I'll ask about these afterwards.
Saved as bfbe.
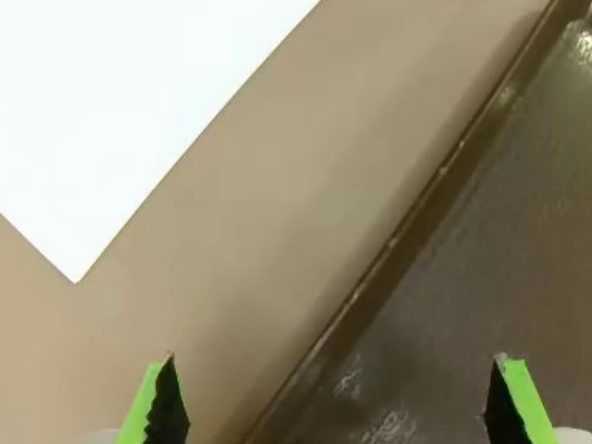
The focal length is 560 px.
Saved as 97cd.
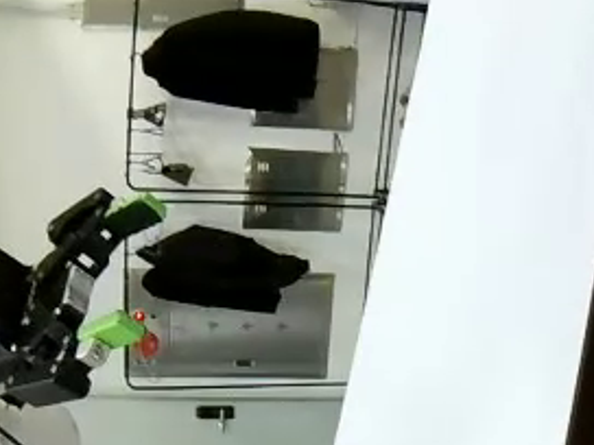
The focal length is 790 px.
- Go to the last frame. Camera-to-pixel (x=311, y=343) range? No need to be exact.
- Approximately 445 cm
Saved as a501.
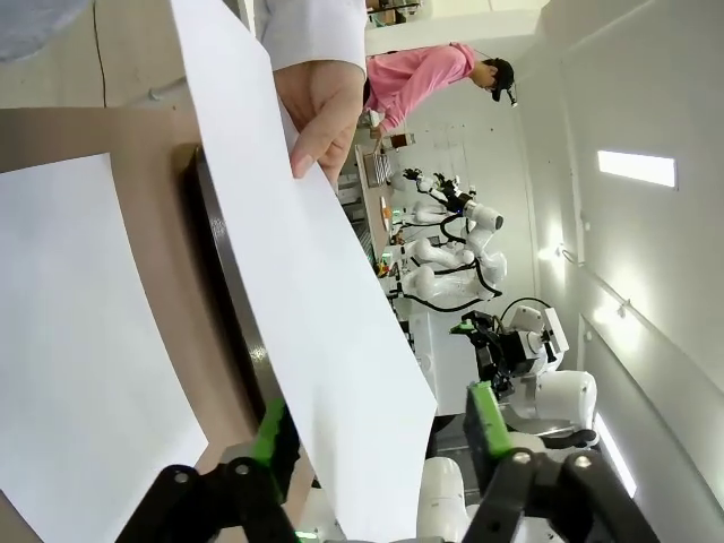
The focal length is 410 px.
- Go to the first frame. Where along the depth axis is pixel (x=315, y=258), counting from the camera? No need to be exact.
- Approximately 25 cm
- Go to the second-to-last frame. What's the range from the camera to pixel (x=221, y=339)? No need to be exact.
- Approximately 438 cm
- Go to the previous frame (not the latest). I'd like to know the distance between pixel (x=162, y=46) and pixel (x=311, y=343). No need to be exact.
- Approximately 186 cm
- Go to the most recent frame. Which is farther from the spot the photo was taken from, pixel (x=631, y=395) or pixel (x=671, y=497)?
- Pixel (x=631, y=395)
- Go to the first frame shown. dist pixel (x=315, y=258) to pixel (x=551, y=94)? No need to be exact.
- Approximately 15 cm
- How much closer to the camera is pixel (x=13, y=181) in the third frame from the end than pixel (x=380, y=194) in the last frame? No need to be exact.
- 220 cm
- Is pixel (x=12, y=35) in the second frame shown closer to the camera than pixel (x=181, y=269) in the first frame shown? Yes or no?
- No
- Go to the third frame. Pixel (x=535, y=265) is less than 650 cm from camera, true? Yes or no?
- Yes
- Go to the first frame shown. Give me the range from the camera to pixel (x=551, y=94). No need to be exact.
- Approximately 27 cm
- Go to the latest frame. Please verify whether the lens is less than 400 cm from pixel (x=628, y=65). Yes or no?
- Yes
